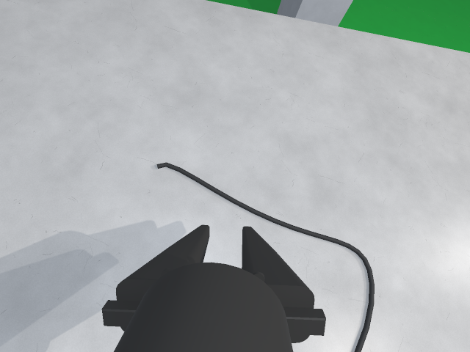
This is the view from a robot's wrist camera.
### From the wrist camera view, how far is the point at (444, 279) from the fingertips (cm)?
about 24.5cm

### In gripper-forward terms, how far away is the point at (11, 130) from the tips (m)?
about 0.077m

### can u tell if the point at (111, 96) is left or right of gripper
left

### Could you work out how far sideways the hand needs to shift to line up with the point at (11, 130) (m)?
0.205m left

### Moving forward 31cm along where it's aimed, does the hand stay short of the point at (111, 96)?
no

